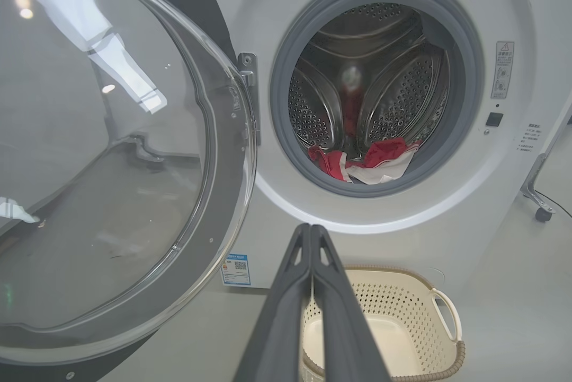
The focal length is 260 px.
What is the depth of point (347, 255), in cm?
51.5
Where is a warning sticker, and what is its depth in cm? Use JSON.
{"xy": [503, 68], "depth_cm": 34.3}
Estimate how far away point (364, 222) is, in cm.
48.6
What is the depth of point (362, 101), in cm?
69.9
